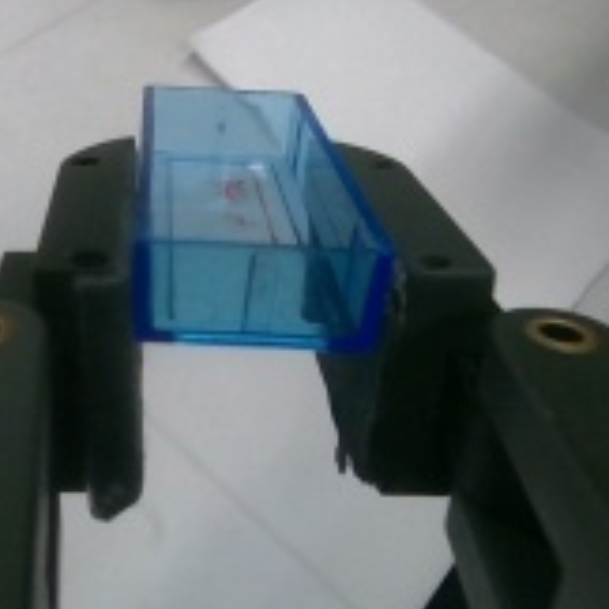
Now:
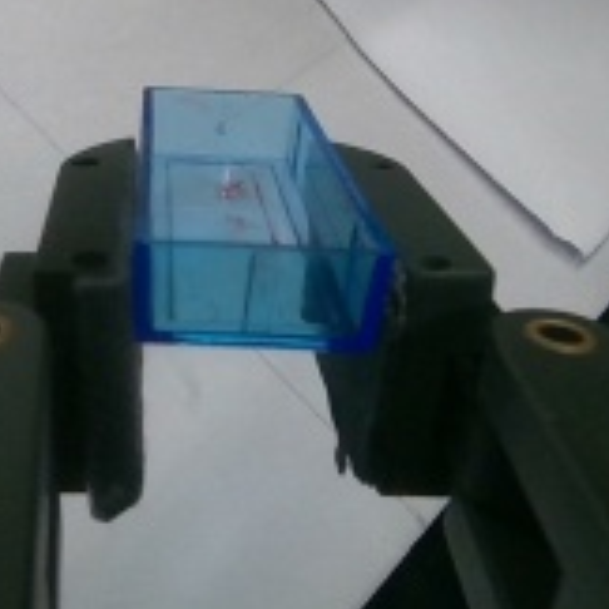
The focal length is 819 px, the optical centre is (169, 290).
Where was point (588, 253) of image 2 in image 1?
hidden
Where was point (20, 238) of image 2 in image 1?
out of view
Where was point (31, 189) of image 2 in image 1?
out of view
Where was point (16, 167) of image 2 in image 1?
out of view
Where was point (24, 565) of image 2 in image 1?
on the gripper
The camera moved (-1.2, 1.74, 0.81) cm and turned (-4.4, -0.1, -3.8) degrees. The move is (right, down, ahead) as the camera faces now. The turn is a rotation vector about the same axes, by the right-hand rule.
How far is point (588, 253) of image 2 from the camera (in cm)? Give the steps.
In image 1: hidden, so can't triangulate
Estimated depth: about 22.9 cm
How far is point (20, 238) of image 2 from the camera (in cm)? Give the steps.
In image 1: out of view, so can't triangulate
Estimated depth: about 19.8 cm
